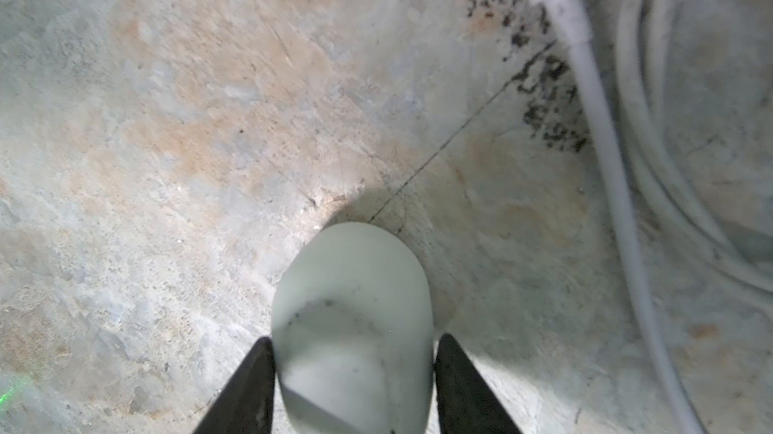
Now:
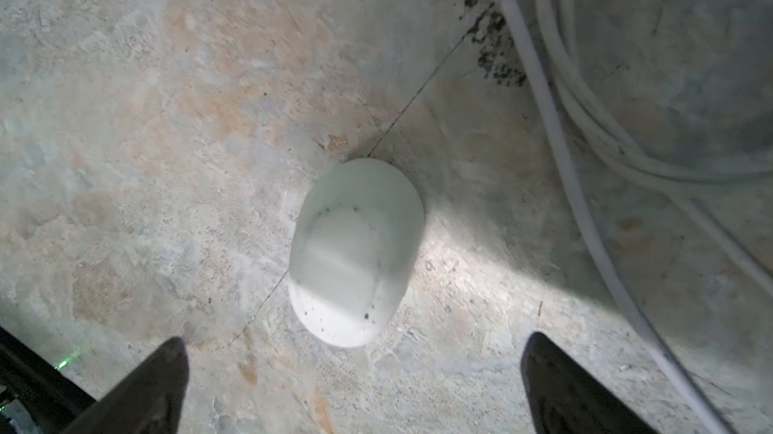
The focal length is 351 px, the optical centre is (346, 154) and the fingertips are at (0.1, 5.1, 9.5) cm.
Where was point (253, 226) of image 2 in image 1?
[222, 286]
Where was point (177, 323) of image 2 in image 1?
[126, 386]
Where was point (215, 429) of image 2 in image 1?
out of view
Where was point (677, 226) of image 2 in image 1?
[763, 339]
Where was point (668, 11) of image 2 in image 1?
out of view
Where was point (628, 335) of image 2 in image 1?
out of view
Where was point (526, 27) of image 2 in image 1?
[600, 82]
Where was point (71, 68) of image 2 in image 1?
out of view
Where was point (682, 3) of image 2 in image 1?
out of view
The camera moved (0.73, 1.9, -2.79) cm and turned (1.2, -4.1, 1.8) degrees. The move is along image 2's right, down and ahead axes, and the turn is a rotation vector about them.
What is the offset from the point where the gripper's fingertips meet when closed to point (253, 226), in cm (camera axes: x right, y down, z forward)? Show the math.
In image 1: (222, 286)
Lens distortion: small
Without the rotation = (222, 286) rotated by (-1.2, 4.1, -1.8) degrees = (253, 295)
Parallax in y = 295 - 226 = 69 px
Pixels from centre = 295 - 154 = 141 px
Depth = (focal length × move down - pixels from centre × move ahead) / parallax = (351 × 1.9 - 141 × (-2.79)) / 69 = (666.9 - (-393.39)) / 69 = 1060.29 / 69 = 15.4 cm
Right of the camera ≈ -4.1 cm
Down from the camera ≈ 2.9 cm
Offset = (right, down, depth) - fingertips = (-4.1, 2.9, 15.4) - (0.1, 5.1, 9.5) = (-4.2, -2.2, 5.9) cm
If I closed now, would that point be between the fingertips? no
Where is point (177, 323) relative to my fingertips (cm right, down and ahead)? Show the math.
In image 1: (126, 386)
Lens distortion: small
Without the rotation = (126, 386) rotated by (-1.2, 4.1, -1.8) degrees = (164, 393)
Parallax in y = 393 - 323 = 70 px
Pixels from centre = 393 - 154 = 239 px
Depth = (focal length × move down - pixels from centre × move ahead) / parallax = (351 × 1.9 - 239 × (-2.79)) / 70 = (666.9 - (-666.81)) / 70 = 1333.71 / 70 = 19.1 cm
Right of the camera ≈ -9.2 cm
Down from the camera ≈ 8.5 cm
Offset = (right, down, depth) - fingertips = (-9.2, 8.5, 19.1) - (0.1, 5.1, 9.5) = (-9.3, 3.4, 9.6) cm
If I closed now, would that point be between the fingertips? no
